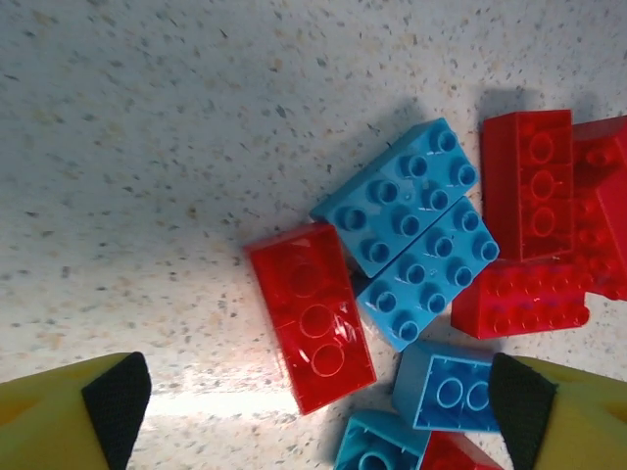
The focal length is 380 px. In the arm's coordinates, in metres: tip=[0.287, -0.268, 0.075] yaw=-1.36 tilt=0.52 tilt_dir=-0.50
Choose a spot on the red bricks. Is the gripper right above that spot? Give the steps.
Red bricks: at (598, 226)
Going straight down, the gripper lands at: (276, 323)
Gap right in the image ≈ 0.147 m
Gap up in the image ≈ 0.031 m
Image right, in the arm's axes = (cos(yaw), sin(yaw)) = (cos(-1.36), sin(-1.36)) = (0.209, -0.978)
Image up, in the arm's axes = (-sin(yaw), cos(yaw)) = (0.978, 0.209)
Move = gap right * image right + gap up * image up = 0.147 * (0.209, -0.978) + 0.031 * (0.978, 0.209) = (0.061, -0.137) m
New position = tip + move = (0.287, -0.268) + (0.061, -0.137) = (0.348, -0.405) m
Length of the move = sqrt(0.061^2 + (-0.137)^2) = 0.150 m
Lined up (within 0.02 m)? 0.150 >= 0.02, so no
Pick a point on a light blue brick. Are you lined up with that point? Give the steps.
Light blue brick: at (377, 446)
Going straight down, the gripper lands at: (276, 323)
Gap right in the image ≈ 0.043 m
Gap up in the image ≈ -0.059 m
Image right, in the arm's axes = (cos(yaw), sin(yaw)) = (cos(-1.36), sin(-1.36)) = (0.209, -0.978)
Image up, in the arm's axes = (-sin(yaw), cos(yaw)) = (0.978, 0.209)
Move = gap right * image right + gap up * image up = 0.043 * (0.209, -0.978) + (-0.059) * (0.978, 0.209) = (-0.049, -0.054) m
New position = tip + move = (0.287, -0.268) + (-0.049, -0.054) = (0.238, -0.322) m
Length of the move = sqrt((-0.049)^2 + (-0.054)^2) = 0.073 m
Lined up (within 0.02 m)? 0.073 >= 0.02, so no
